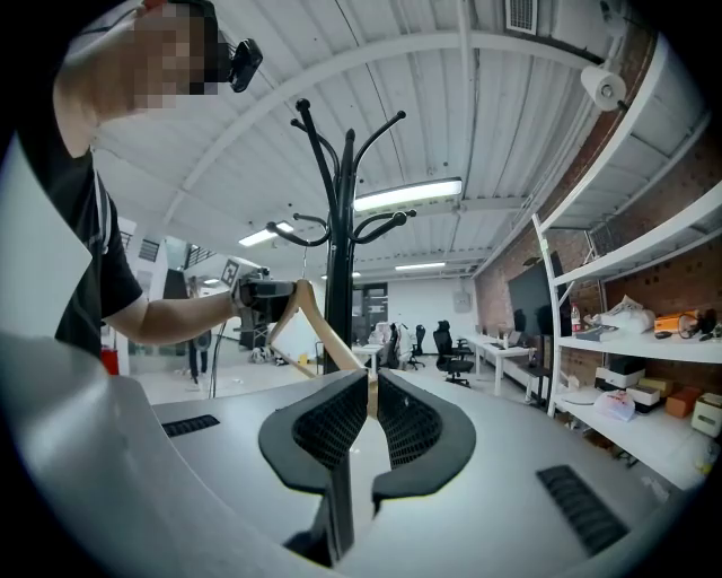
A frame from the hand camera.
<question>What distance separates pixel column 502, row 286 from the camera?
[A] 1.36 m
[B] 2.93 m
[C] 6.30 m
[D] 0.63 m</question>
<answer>[B]</answer>
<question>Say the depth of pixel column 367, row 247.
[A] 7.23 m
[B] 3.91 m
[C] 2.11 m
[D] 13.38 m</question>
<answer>[B]</answer>
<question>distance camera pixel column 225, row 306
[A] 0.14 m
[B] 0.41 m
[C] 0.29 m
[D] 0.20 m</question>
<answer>[C]</answer>
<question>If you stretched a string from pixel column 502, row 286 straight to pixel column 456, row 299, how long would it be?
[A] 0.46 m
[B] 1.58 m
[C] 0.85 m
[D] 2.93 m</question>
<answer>[B]</answer>
